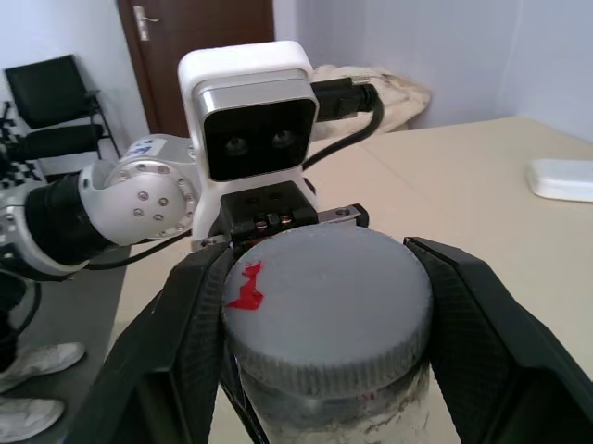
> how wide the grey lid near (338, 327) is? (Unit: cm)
4.5
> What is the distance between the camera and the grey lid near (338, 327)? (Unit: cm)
7.3
